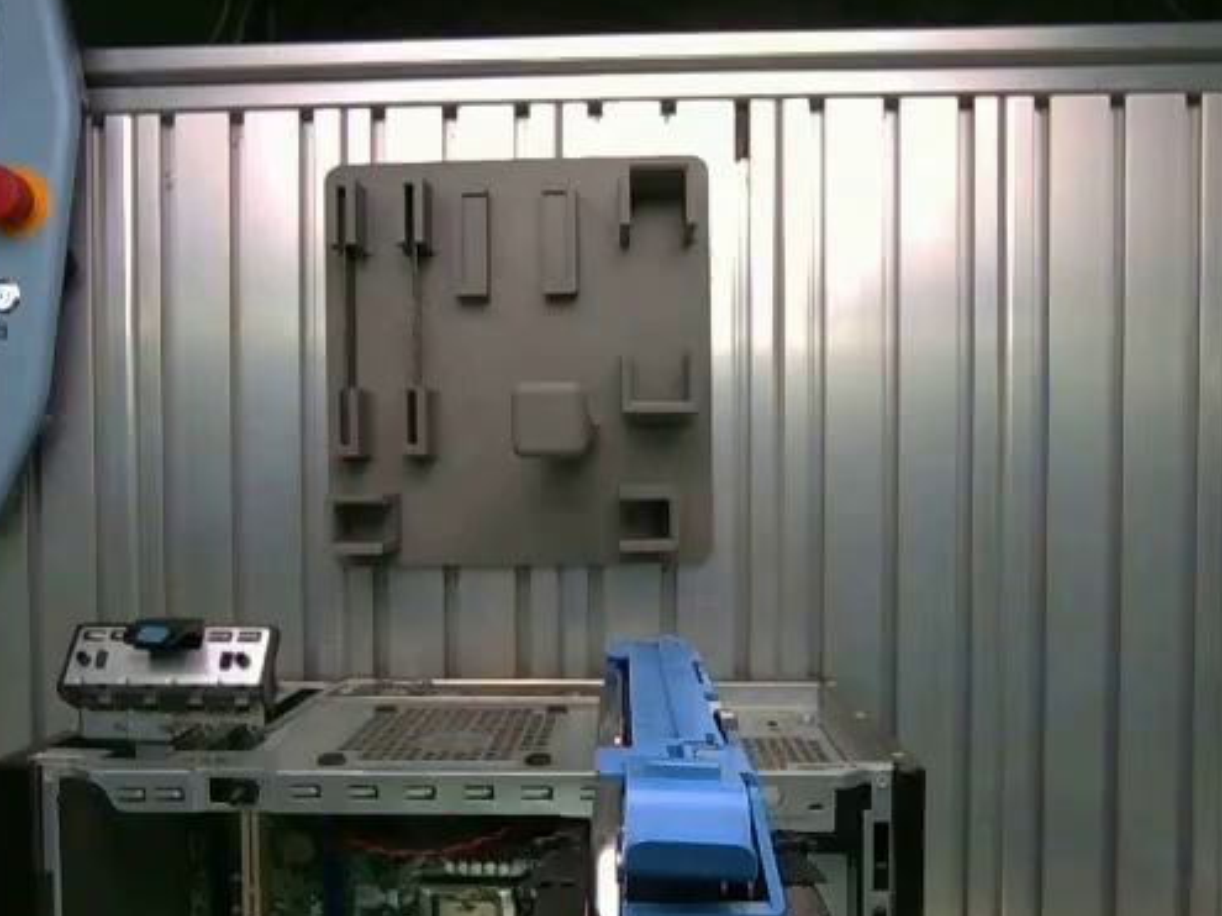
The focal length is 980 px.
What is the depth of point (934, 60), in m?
0.518
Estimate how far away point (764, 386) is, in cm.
52.7
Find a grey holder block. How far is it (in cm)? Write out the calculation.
Position in the image: (554, 430)
Endpoints: (512, 422), (591, 422)
Apparent size = 591 − 512 = 79 px
Real size ≈ 3.1 cm
Distance = focal length × real size ÷ apparent size = 980 × 3.1 ÷ 79 = 38.5 cm
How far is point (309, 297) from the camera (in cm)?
53.6
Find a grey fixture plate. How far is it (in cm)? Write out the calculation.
Position in the image: (519, 302)
Endpoints: (516, 160), (522, 565)
Apparent size = √((522 − 516)² + (565 − 160)²) = 405 px
Real size ≈ 21.6 cm
Distance = focal length × real size ÷ apparent size = 980 × 21.6 ÷ 405 = 52.3 cm
